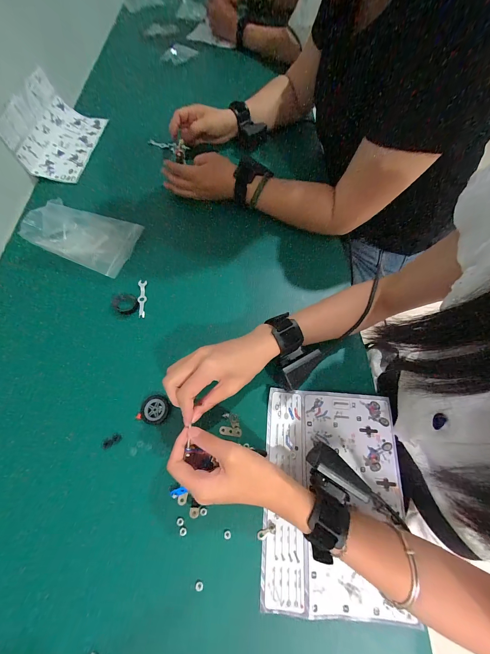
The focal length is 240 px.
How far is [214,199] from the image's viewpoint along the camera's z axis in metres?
0.469

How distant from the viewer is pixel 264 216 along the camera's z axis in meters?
0.483

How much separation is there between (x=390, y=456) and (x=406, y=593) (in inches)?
4.89

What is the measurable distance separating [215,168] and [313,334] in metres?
0.338

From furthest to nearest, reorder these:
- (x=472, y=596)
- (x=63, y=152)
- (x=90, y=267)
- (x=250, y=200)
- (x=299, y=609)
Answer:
(x=63, y=152)
(x=250, y=200)
(x=90, y=267)
(x=299, y=609)
(x=472, y=596)

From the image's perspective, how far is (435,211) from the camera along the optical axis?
1.674ft

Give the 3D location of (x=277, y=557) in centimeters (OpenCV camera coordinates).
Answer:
(3.6, 25.8, 27.2)

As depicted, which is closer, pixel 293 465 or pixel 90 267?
pixel 293 465

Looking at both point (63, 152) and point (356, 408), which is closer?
point (356, 408)

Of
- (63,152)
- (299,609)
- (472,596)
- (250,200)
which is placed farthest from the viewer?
(63,152)

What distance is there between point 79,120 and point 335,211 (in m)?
0.654

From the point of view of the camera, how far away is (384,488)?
30.1 cm

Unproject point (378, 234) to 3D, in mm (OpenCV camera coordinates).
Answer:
(304, -209, 552)

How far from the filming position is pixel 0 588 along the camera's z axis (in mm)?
282

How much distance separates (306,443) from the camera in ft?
1.041

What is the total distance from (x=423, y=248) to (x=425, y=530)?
548mm

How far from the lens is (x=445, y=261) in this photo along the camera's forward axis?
0.926 feet

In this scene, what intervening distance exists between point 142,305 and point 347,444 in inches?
14.19

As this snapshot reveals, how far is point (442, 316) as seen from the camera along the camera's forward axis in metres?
0.199

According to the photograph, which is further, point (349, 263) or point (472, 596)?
point (349, 263)

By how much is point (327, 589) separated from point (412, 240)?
0.639 meters

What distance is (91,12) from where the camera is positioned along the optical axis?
74.6cm

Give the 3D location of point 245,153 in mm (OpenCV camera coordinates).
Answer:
(2, -422, 593)
